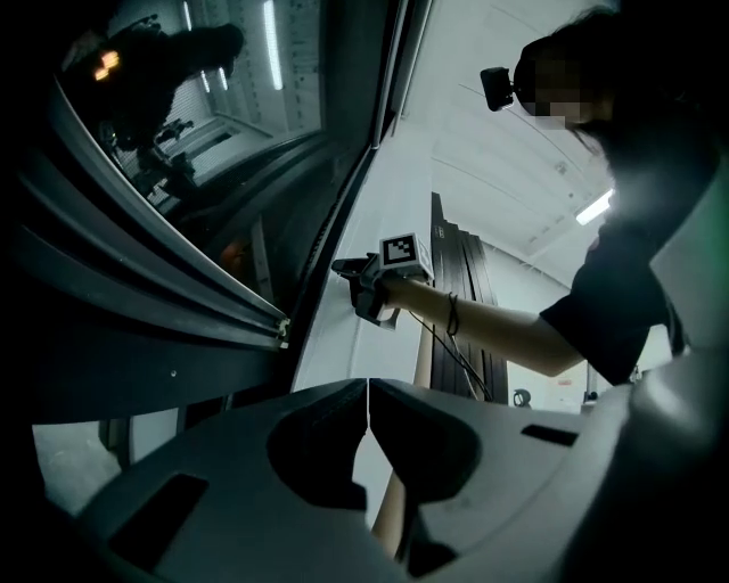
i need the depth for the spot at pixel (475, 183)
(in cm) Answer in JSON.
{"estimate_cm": 144.9}

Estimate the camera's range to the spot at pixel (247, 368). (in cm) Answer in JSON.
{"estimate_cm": 20.5}

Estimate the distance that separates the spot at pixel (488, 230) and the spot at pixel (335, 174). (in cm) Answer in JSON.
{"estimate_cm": 235.8}

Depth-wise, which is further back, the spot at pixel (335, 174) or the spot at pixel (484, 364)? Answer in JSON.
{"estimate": "spot at pixel (484, 364)"}

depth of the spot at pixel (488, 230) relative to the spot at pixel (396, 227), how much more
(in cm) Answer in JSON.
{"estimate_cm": 142.9}

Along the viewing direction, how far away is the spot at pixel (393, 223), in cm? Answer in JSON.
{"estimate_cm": 49.6}

